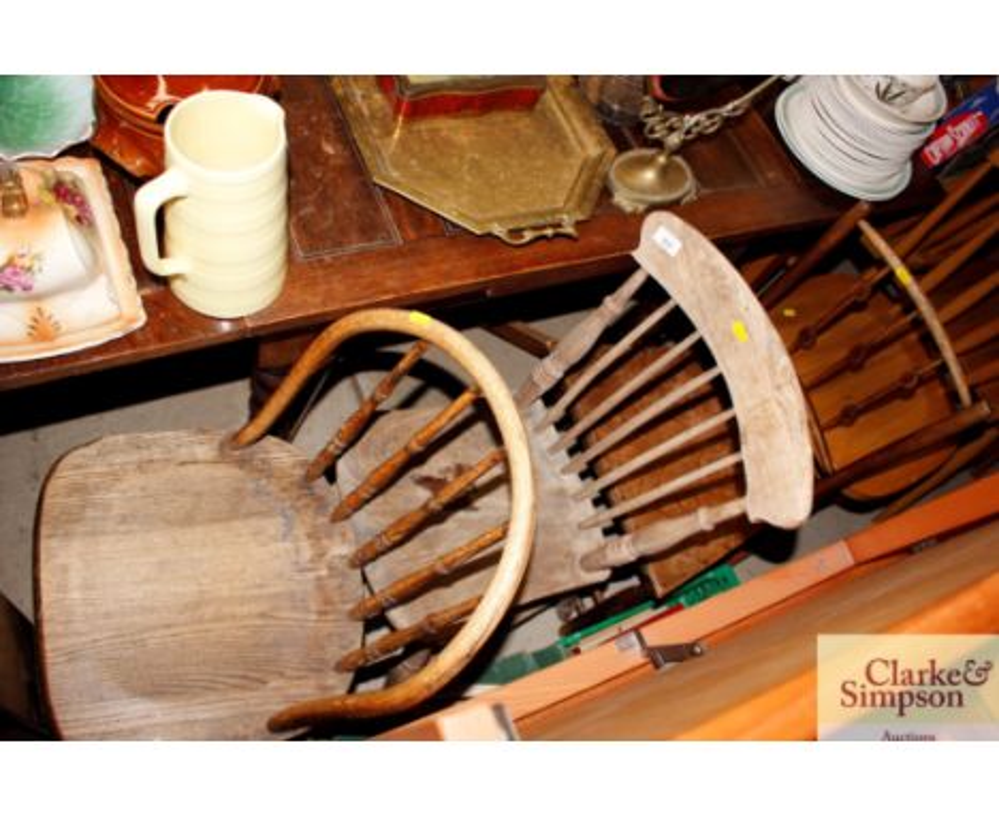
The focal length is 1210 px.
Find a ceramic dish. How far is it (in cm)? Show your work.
Position in the image: (818, 150)
Edge pixels: (775, 107), (891, 197)
Size in pixels = √((891 - 775)² + (197 - 107)²) = 147 px
Real size ≈ 19.7 cm
Depth = focal length · real size / size in pixels = 1210 · 19.7 / 147 = 162.2 cm
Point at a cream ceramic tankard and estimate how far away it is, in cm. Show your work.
Position in the image: (220, 204)
Edge pixels: (214, 317), (227, 90)
Size in pixels = √((227 - 214)² + (317 - 90)²) = 227 px
Real size ≈ 22.9 cm
Depth = focal length · real size / size in pixels = 1210 · 22.9 / 227 = 122.1 cm
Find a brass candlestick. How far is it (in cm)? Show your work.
Position in the image: (664, 163)
Edge pixels: (615, 201), (780, 77)
Size in pixels = √((780 - 615)² + (201 - 77)²) = 206 px
Real size ≈ 26.0 cm
Depth = focal length · real size / size in pixels = 1210 · 26.0 / 206 = 152.7 cm
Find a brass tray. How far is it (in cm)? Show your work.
Position in the image: (487, 161)
Edge pixels: (353, 133), (603, 180)
Size in pixels = √((603 - 353)² + (180 - 133)²) = 254 px
Real size ≈ 31.2 cm
Depth = focal length · real size / size in pixels = 1210 · 31.2 / 254 = 148.6 cm
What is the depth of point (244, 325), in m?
1.325
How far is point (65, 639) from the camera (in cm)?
132.8
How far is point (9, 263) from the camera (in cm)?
121.0
